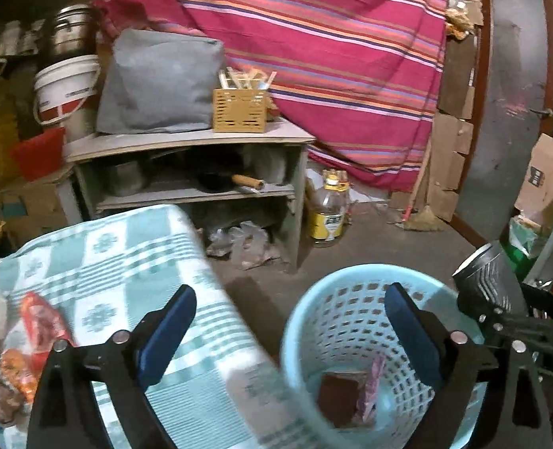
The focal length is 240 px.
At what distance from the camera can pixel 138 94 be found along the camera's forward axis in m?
0.590

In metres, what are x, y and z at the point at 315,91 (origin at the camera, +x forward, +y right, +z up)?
(0.933, 0.162, 0.572)

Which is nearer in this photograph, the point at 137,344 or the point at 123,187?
the point at 137,344

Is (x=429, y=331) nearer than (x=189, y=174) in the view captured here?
Yes

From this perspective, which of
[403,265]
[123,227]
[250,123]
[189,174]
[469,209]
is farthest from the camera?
[469,209]

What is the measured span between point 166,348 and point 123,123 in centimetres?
88.0

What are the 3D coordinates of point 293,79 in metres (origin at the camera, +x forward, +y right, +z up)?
(0.885, 0.063, 0.597)

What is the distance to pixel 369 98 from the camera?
100.8cm

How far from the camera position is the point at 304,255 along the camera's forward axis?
108.2 cm

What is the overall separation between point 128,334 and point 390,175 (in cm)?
148.5

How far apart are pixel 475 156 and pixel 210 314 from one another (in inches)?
64.17

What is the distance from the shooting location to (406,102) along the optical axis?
3.479ft

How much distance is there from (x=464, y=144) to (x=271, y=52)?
1.267 meters

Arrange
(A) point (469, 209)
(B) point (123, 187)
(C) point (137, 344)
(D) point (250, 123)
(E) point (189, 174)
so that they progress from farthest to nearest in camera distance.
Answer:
(A) point (469, 209), (E) point (189, 174), (B) point (123, 187), (D) point (250, 123), (C) point (137, 344)

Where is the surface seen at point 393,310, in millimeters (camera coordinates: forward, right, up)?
(100, 54, -40)

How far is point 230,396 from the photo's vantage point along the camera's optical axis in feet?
0.551

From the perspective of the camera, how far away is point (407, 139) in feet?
3.931

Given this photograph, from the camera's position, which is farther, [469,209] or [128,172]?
[469,209]

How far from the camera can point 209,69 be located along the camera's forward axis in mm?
595

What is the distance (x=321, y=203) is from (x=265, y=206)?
242mm

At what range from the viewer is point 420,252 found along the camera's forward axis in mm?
1131

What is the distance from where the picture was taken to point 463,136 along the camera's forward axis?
1.133 meters

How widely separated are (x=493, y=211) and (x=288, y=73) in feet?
4.537
